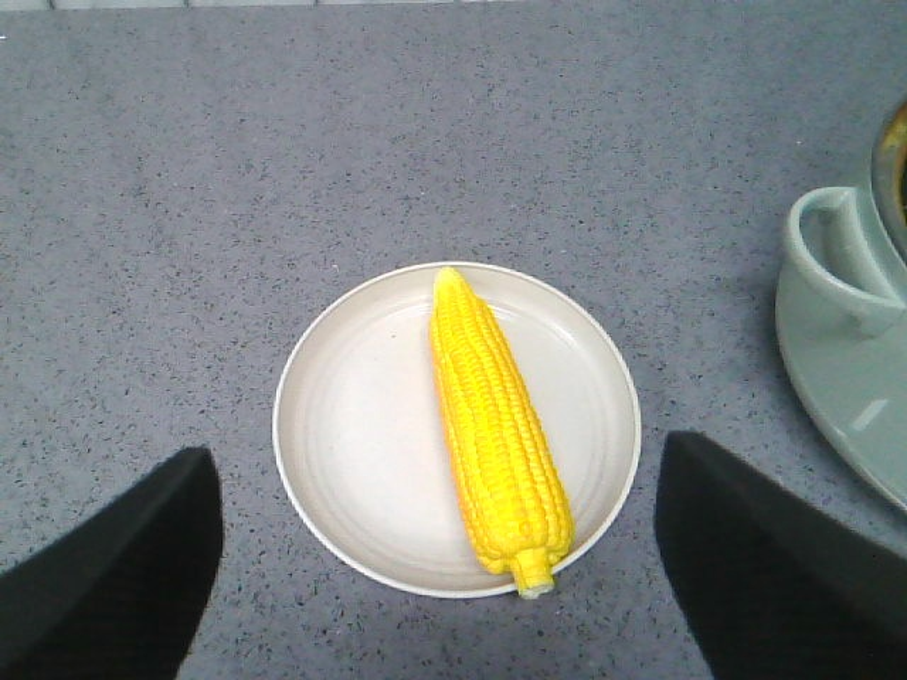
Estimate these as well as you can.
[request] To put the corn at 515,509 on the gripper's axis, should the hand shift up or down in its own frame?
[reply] In the gripper's own frame, pointing straight at the corn at 515,509 requires the gripper to move down.
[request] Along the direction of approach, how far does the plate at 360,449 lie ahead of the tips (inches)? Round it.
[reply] Close to 9 in.
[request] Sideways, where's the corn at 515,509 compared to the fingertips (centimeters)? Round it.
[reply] 4 cm to the right, more or less.
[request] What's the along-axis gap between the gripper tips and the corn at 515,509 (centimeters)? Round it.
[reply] Approx. 16 cm.
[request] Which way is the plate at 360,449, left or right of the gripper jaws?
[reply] Easy: left.
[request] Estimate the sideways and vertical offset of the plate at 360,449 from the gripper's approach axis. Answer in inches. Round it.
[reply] Go 1 in to the left and 5 in down.
